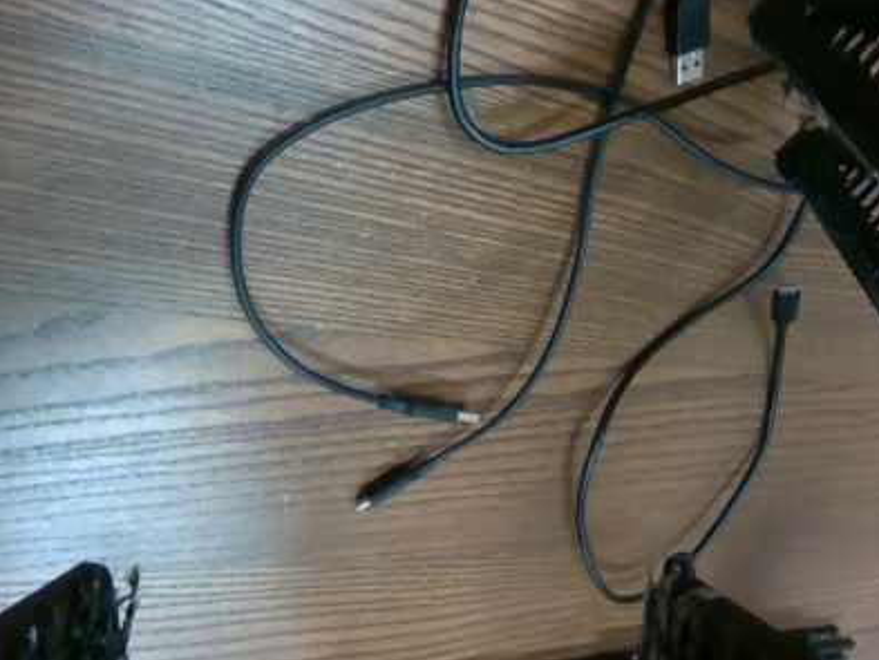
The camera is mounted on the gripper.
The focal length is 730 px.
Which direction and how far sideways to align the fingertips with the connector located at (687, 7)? Right 11.7 centimetres.
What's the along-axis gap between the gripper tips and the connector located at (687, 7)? 24.6 centimetres.
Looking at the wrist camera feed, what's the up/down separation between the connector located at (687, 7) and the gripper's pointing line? Up 6.7 centimetres.
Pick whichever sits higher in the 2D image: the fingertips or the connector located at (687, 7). The connector located at (687, 7).
